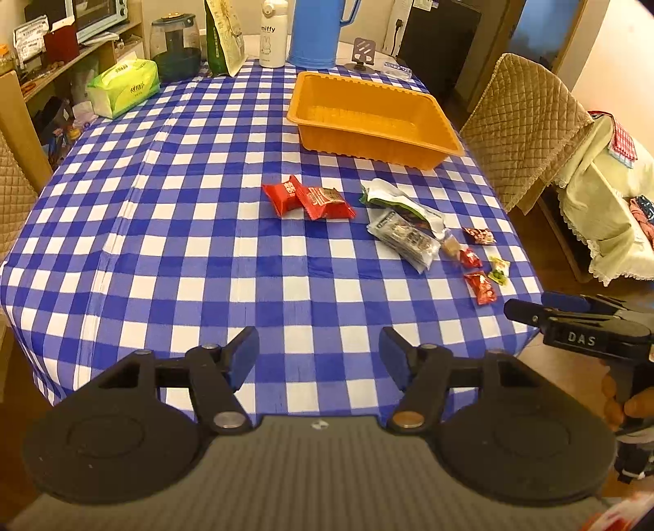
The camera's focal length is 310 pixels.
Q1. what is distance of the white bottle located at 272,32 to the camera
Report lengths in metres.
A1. 0.571

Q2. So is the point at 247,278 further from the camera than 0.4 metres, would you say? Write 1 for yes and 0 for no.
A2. 0

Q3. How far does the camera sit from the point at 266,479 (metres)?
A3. 0.043

